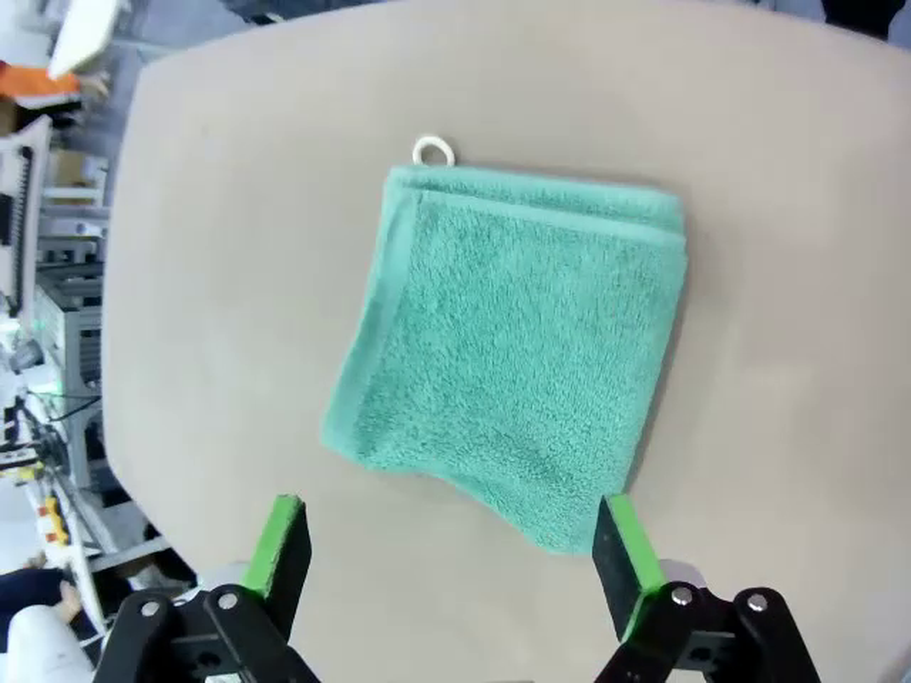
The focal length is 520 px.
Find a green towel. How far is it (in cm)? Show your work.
Position in the image: (514, 350)
Edge pixels: (468, 493), (549, 179)
Apparent size = sqrt((549 - 468)^2 + (493 - 179)^2) = 324 px
True size: about 17.7 cm
Distance from the camera = focal length * true size / apparent size = 520 * 17.7 / 324 = 28.4 cm
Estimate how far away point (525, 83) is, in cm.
25.8
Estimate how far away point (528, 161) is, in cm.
26.2
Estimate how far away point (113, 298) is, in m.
0.587
